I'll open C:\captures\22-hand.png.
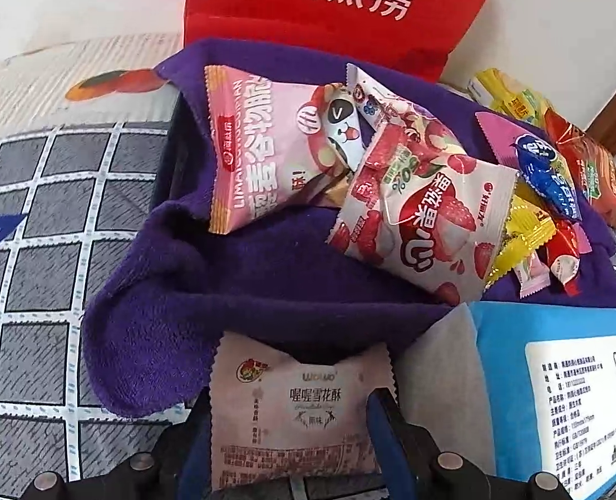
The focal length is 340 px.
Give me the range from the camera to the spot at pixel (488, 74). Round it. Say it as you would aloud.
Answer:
thirty-four centimetres
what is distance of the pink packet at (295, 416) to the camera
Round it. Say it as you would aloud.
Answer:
ten centimetres
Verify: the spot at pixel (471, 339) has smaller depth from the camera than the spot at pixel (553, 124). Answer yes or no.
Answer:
yes
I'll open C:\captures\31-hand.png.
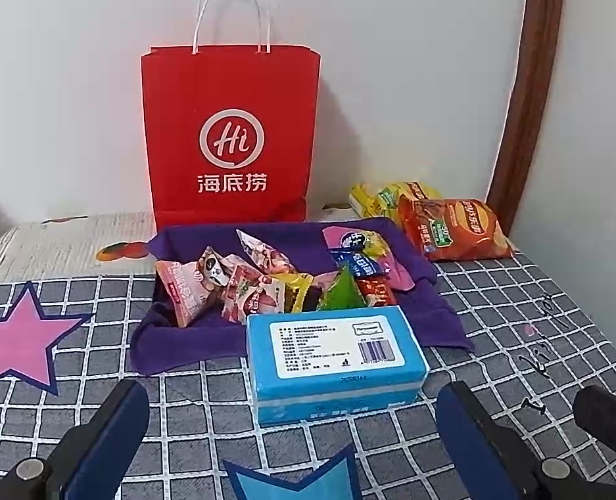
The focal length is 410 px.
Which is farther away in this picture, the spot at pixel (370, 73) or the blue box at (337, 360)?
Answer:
the spot at pixel (370, 73)
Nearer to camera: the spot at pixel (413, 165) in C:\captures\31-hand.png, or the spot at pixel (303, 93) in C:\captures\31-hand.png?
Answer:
the spot at pixel (303, 93) in C:\captures\31-hand.png
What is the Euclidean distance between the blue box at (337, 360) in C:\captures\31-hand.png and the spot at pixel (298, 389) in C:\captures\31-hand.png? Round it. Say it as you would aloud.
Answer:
four centimetres
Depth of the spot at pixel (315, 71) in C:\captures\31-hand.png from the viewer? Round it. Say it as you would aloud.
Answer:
forty-nine centimetres
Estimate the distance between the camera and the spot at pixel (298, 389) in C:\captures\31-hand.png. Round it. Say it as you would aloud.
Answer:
thirty-two centimetres
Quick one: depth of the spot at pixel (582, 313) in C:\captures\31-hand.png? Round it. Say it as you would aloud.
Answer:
fifty-one centimetres
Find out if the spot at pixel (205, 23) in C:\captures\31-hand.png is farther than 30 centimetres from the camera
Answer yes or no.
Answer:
yes
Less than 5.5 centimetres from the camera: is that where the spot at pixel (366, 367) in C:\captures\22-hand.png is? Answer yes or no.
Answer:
no
